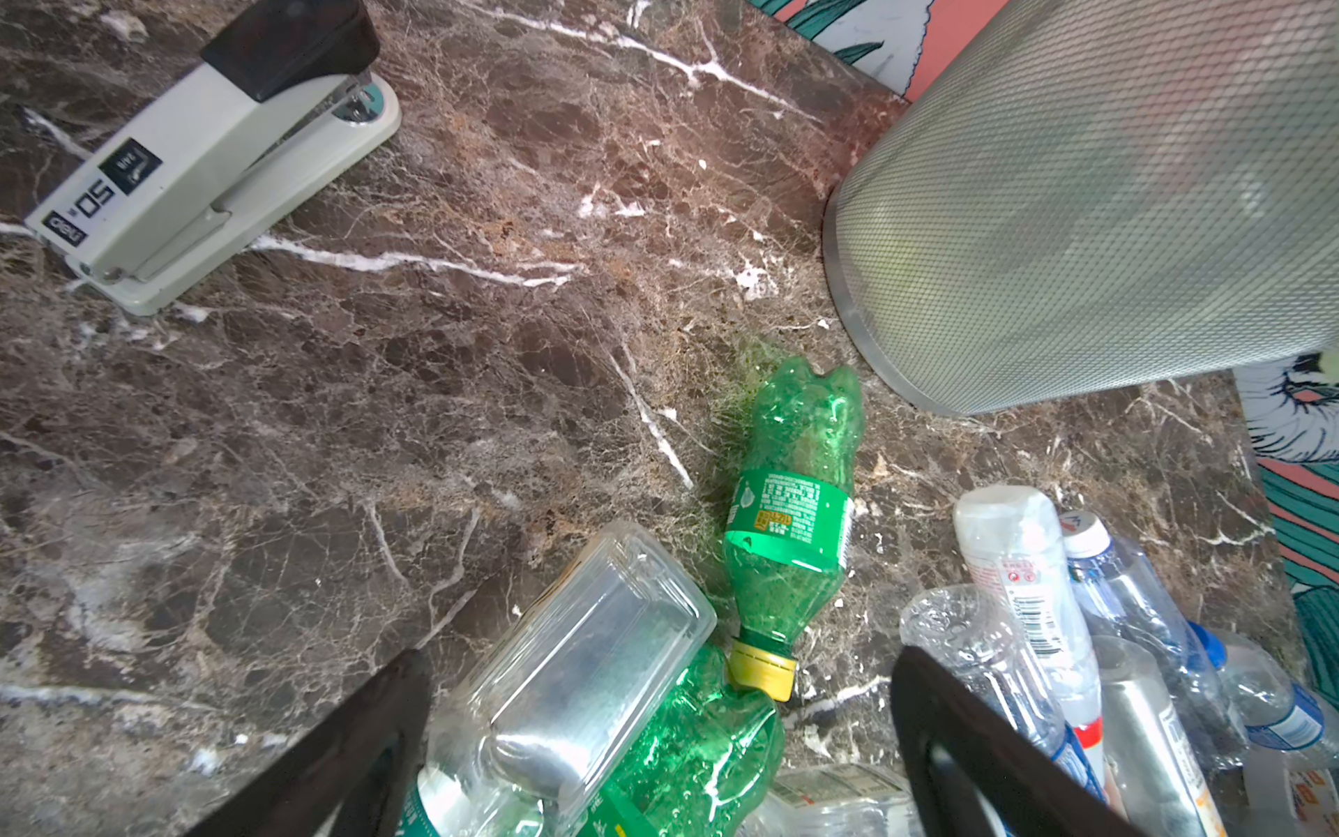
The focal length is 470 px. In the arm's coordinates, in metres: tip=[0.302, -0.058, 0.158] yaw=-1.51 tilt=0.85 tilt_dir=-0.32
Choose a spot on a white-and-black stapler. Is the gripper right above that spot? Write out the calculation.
White-and-black stapler: at (209, 159)
Going straight down, the gripper lands at: (551, 623)
Gap right in the image ~ -0.140 m
Gap up in the image ~ 0.159 m
Image right, in the arm's axes = (cos(yaw), sin(yaw)) = (cos(-1.51), sin(-1.51)) = (0.061, -0.998)
Image up, in the arm's axes = (-sin(yaw), cos(yaw)) = (0.998, 0.061)
Move = gap right * image right + gap up * image up = -0.140 * (0.061, -0.998) + 0.159 * (0.998, 0.061) = (0.150, 0.149) m
Goal = tip + move = (0.302, -0.058) + (0.150, 0.149) = (0.452, 0.091) m
Distance to move = sqrt(0.150**2 + 0.149**2) = 0.211 m
Lined up (within 0.02 m)? 0.211 >= 0.02, so no
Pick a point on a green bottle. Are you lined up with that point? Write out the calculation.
Green bottle: at (696, 761)
Going straight down, the gripper lands at: (551, 623)
Gap right in the image ~ 0.059 m
Gap up in the image ~ -0.050 m
Image right, in the arm's axes = (cos(yaw), sin(yaw)) = (cos(-1.51), sin(-1.51)) = (0.061, -0.998)
Image up, in the arm's axes = (-sin(yaw), cos(yaw)) = (0.998, 0.061)
Move = gap right * image right + gap up * image up = 0.059 * (0.061, -0.998) + (-0.050) * (0.998, 0.061) = (-0.046, -0.062) m
Goal = tip + move = (0.302, -0.058) + (-0.046, -0.062) = (0.256, -0.120) m
Distance to move = sqrt((-0.046)**2 + (-0.062)**2) = 0.077 m
Lined up (within 0.02 m)? 0.077 >= 0.02, so no
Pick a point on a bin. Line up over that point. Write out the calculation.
Bin: at (1087, 217)
Going straight down, the gripper lands at: (551, 623)
Gap right in the image ~ 0.209 m
Gap up in the image ~ 0.158 m
Image right, in the arm's axes = (cos(yaw), sin(yaw)) = (cos(-1.51), sin(-1.51)) = (0.061, -0.998)
Image up, in the arm's axes = (-sin(yaw), cos(yaw)) = (0.998, 0.061)
Move = gap right * image right + gap up * image up = 0.209 * (0.061, -0.998) + 0.158 * (0.998, 0.061) = (0.170, -0.199) m
Goal = tip + move = (0.302, -0.058) + (0.170, -0.199) = (0.472, -0.257) m
Distance to move = sqrt(0.170**2 + (-0.199)**2) = 0.262 m
Lined up before moving (within 0.02 m)? 0.262 >= 0.02, so no
